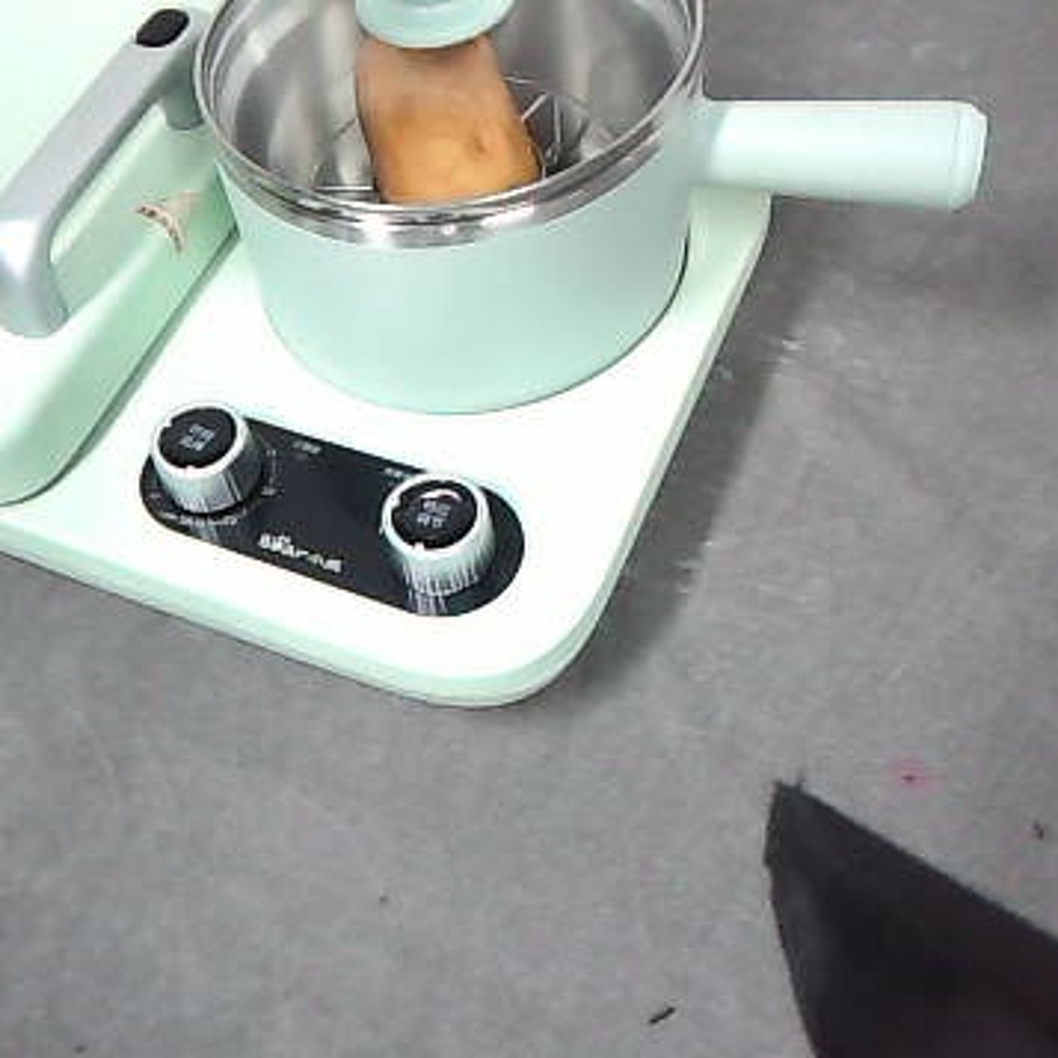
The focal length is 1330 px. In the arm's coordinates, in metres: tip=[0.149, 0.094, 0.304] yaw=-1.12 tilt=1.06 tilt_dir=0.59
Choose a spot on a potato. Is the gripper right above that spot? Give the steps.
Potato: pixel (443, 122)
Going straight down, the gripper lands: below the image
Error right in the image ~ 0.002 m
Error up in the image ~ 0.294 m
Image right, in the arm's axes = (cos(yaw), sin(yaw)) = (cos(-1.12), sin(-1.12)) = (0.436, -0.900)
Image up, in the arm's axes = (-sin(yaw), cos(yaw)) = (0.900, 0.436)
Move = error right * image right + error up * image up = 0.002 * (0.436, -0.900) + 0.294 * (0.900, 0.436) = (0.265, 0.126) m
New position = tip + move = (0.149, 0.094) + (0.265, 0.126) = (0.414, 0.220) m
Distance to move = sqrt(0.265**2 + 0.126**2) = 0.293 m
Lined up (within 0.02 m)? 0.293 >= 0.02, so no
